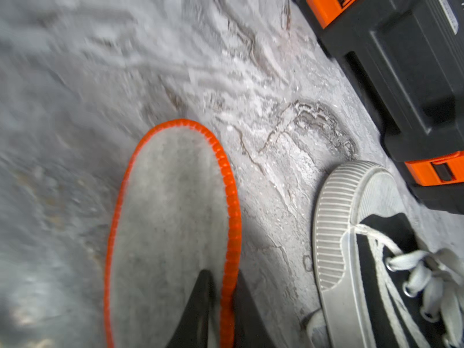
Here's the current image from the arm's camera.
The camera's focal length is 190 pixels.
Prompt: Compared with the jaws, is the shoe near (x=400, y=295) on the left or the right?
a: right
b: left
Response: a

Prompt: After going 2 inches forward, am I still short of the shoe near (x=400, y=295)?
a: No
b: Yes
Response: a

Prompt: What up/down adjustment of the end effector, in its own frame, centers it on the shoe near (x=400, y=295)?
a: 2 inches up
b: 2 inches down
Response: b

